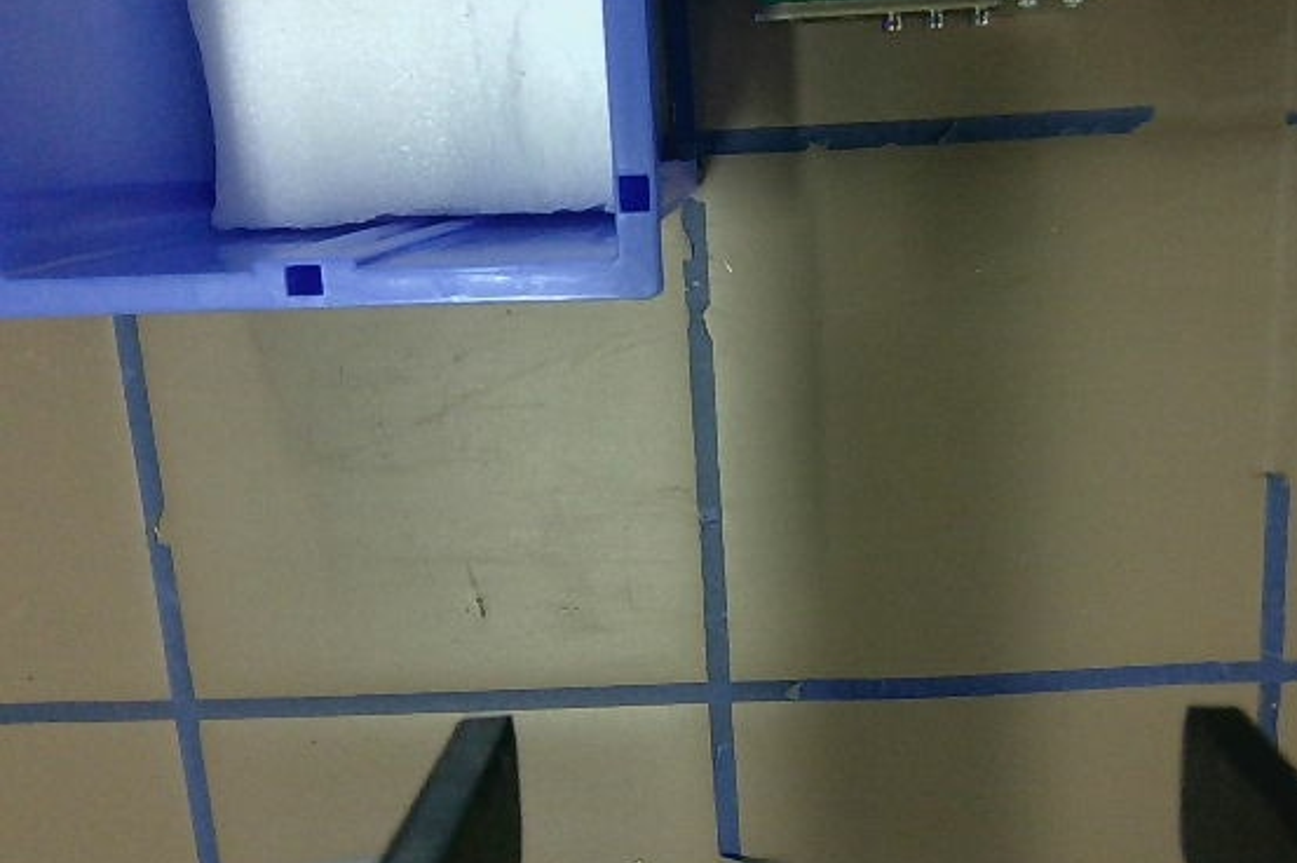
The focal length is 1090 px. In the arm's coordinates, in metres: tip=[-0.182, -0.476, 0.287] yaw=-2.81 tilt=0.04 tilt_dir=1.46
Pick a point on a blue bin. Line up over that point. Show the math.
Blue bin: at (106, 130)
Where the gripper would land: (802, 386)
Offset right in the picture ≈ -0.230 m
Offset up in the picture ≈ 0.106 m
Picture right, in the arm's axes = (cos(yaw), sin(yaw)) = (cos(-2.81), sin(-2.81)) = (-0.946, -0.326)
Picture up, in the arm's axes = (-sin(yaw), cos(yaw)) = (0.326, -0.946)
Move = offset right × picture right + offset up × picture up = -0.230 × (-0.946, -0.326) + 0.106 × (0.326, -0.946) = (0.252, -0.025) m
New position = tip + move = (-0.182, -0.476) + (0.252, -0.025) = (0.070, -0.501) m
Distance to move = √(0.252² + (-0.025)²) = 0.253 m
Lined up to begin with (within 0.02 m)? 0.253 ≥ 0.02, so no
